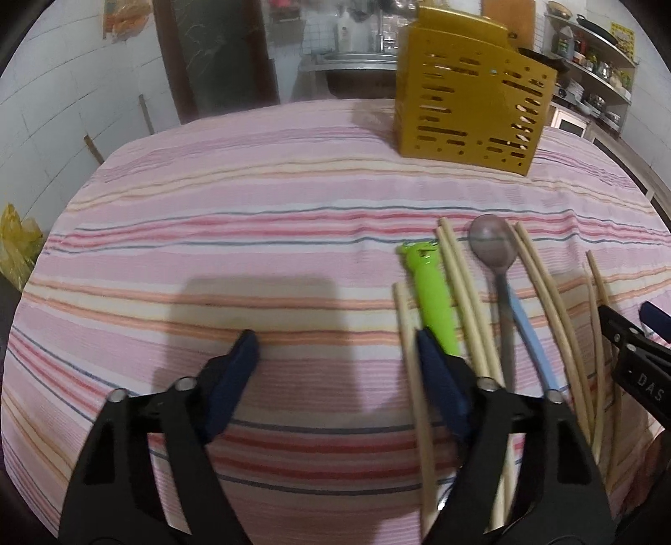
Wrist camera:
How far away from the viewer does the spot at <325, 132> sit? (Unit: inches) No need to be exact. Answer in JSON.
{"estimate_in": 10}
From the viewpoint of this shot, is the spot at <421, 255> under 10in away? Answer in JSON.
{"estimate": true}
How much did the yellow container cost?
I can't tell its price from the photo.
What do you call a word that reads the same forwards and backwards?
It's called a palindrome.
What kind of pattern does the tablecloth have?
It has stripes in several colours.
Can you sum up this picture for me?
Black gripper fingers reach over a cloth-covered table in a kitchen, where chopsticks, a spoon and other slim utensils lie near a yellow slotted holder.
is the spot at <440, 251> more distant from the lens than the point at <434, 300>
Answer in JSON.
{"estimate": true}
